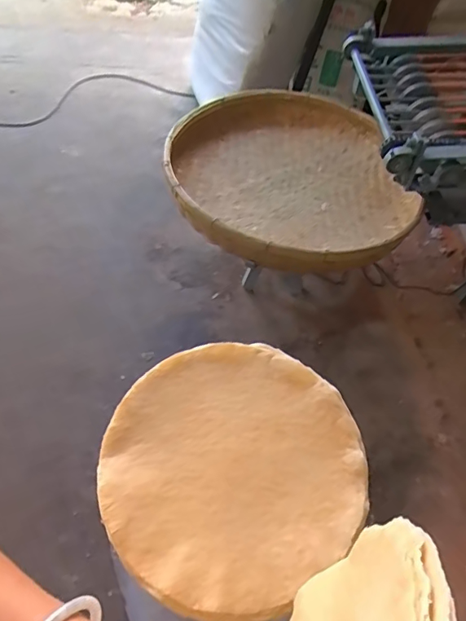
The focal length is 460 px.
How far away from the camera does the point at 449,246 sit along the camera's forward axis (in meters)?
1.84

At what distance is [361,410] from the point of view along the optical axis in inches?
58.51

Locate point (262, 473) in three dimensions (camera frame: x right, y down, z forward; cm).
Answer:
(4.1, 22.5, 64.2)

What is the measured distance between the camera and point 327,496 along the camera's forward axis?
0.63 m

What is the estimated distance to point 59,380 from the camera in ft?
5.26

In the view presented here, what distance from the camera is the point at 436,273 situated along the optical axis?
1784mm

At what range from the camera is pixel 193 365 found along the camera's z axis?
0.72m

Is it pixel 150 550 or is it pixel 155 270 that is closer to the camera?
pixel 150 550

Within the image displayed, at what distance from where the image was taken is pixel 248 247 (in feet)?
3.85

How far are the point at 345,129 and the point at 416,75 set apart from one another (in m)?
0.29

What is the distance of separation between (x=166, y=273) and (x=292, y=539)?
1238 millimetres

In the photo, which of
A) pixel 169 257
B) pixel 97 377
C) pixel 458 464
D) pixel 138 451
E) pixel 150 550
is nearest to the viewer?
pixel 150 550

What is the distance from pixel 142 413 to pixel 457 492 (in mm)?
1094

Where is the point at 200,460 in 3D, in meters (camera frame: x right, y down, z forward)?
(-0.046, 0.210, 0.651)

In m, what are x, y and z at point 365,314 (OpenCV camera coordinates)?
(0.473, 0.016, 1.654)

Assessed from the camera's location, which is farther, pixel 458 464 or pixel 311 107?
pixel 311 107

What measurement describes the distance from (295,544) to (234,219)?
0.95 meters

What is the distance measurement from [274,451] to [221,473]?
3.22 inches

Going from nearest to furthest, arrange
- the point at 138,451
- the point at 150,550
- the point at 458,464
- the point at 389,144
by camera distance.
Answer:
1. the point at 150,550
2. the point at 138,451
3. the point at 389,144
4. the point at 458,464

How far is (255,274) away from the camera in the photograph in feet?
5.45

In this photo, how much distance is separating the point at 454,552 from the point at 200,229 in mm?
1115

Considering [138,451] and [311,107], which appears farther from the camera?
[311,107]

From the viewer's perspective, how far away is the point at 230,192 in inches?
56.28
